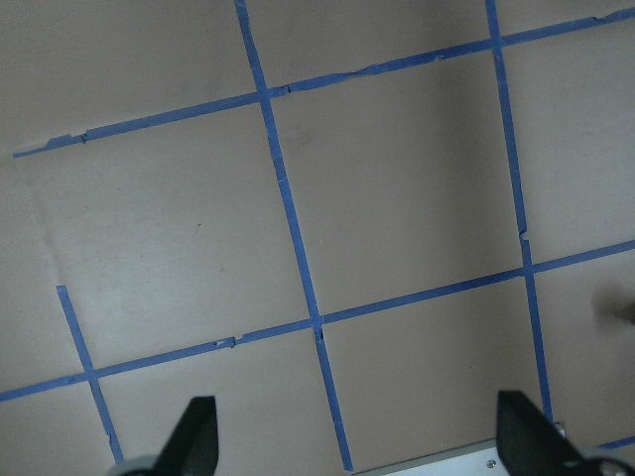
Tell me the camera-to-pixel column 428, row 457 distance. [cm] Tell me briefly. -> Looks like 53.8 centimetres.
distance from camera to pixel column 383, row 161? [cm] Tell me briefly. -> Close to 47.6 centimetres.
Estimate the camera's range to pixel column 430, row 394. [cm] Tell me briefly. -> The depth is 52.7 centimetres.
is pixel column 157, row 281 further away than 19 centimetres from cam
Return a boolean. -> true
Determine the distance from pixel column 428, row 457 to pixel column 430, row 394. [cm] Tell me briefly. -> I'd say 7.9 centimetres.
